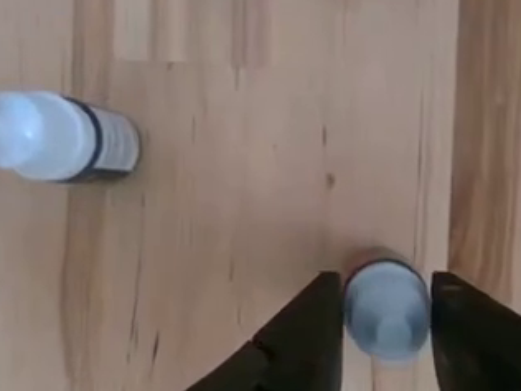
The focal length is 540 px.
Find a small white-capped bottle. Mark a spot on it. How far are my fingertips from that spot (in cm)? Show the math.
Where the fingertips would meet: pixel (386, 293), depth: about 10.9 cm
Small white-capped bottle: pixel (43, 136), depth: about 10.0 cm
Forward = object depth - fingertip depth = 10.0 - 10.9 = -0.9 cm
Right of the fingertips: about -6.5 cm
Down from the fingertips: about -3.1 cm
Distance = sqrt(forward^2 + right^2 + down^2) = sqrt((-0.9)^2 + (-6.5)^2 + (-3.1)^2) = 7.3 cm
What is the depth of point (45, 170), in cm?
10.4
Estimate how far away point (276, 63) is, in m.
0.136
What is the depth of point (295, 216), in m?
0.136
